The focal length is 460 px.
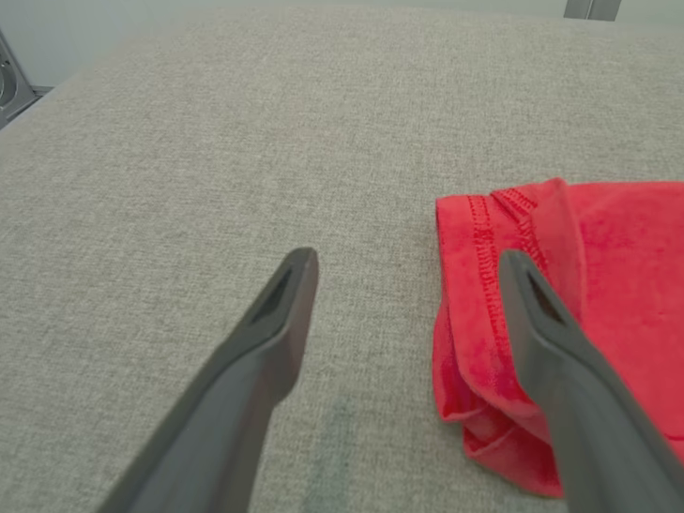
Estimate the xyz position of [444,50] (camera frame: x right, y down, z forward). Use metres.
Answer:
(0.067, -0.135, 0.287)

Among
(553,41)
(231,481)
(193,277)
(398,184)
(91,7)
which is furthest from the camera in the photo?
(91,7)

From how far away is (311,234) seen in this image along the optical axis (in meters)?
0.186

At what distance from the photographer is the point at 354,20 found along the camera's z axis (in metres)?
0.339

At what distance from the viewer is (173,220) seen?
0.200m

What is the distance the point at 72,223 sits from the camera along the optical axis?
206 millimetres

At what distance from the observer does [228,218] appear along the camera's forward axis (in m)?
0.197

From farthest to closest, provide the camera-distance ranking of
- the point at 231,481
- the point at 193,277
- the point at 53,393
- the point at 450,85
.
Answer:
the point at 450,85, the point at 193,277, the point at 53,393, the point at 231,481

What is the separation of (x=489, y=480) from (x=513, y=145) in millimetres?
150

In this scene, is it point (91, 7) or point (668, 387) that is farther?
point (91, 7)

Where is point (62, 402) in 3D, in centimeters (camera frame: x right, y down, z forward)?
(-8.7, 4.6, 15.3)

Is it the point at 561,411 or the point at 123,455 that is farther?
the point at 123,455

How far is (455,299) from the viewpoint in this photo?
142 millimetres

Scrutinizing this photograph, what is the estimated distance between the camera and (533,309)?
84 mm

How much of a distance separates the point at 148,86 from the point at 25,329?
17.5cm

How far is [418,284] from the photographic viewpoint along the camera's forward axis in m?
0.165

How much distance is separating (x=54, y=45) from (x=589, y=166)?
97.4 cm

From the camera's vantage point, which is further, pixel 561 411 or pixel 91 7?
pixel 91 7

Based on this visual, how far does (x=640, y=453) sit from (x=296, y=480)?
3.78 inches

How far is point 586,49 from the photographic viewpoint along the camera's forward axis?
11.06 inches

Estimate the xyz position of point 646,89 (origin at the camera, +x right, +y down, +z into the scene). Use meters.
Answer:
(0.173, -0.096, 0.238)

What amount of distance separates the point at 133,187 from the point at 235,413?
6.93 inches
